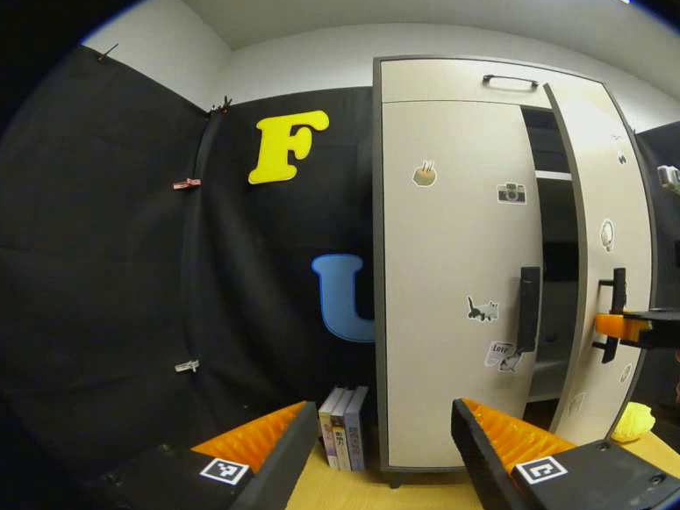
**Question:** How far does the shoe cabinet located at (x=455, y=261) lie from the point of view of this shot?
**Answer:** about 40.3 centimeters

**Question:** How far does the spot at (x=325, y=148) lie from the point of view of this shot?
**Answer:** about 90.0 centimeters

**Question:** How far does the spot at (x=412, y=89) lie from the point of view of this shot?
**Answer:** about 43.2 centimeters

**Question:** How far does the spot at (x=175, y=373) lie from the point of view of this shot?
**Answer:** about 77.7 centimeters

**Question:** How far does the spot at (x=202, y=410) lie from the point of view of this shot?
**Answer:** about 84.9 centimeters

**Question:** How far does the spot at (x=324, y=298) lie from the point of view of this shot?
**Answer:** about 88.9 centimeters

